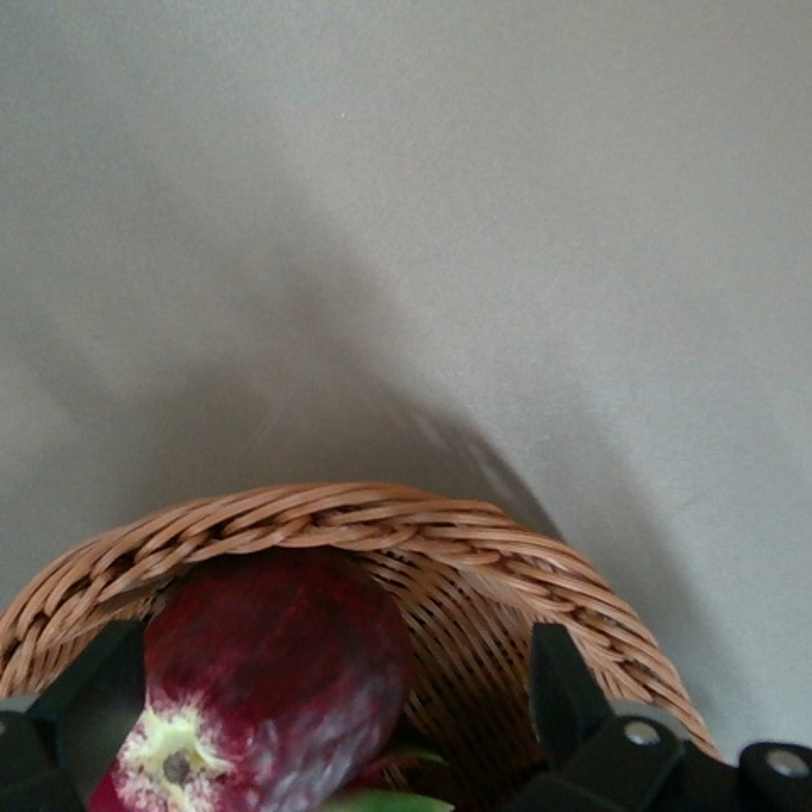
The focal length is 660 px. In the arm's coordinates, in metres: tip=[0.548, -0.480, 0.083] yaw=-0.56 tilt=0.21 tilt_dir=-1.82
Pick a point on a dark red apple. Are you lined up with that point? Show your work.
Dark red apple: pixel (277, 668)
Going straight down, the gripper lands at: (336, 605)
Offset right in the image ~ -0.017 m
Offset up in the image ~ -0.008 m
Image right, in the arm's axes = (cos(yaw), sin(yaw)) = (cos(-0.56), sin(-0.56)) = (0.847, -0.531)
Image up, in the arm's axes = (-sin(yaw), cos(yaw)) = (0.531, 0.847)
Move = offset right * image right + offset up * image up = -0.017 * (0.847, -0.531) + (-0.008) * (0.531, 0.847) = (-0.019, 0.002) m
Target = tip + move = (0.548, -0.480) + (-0.019, 0.002) = (0.529, -0.478) m
Length of the move = sqrt((-0.019)**2 + 0.002**2) = 0.019 m
Lined up (within 0.02 m)? 0.019 < 0.02, so yes
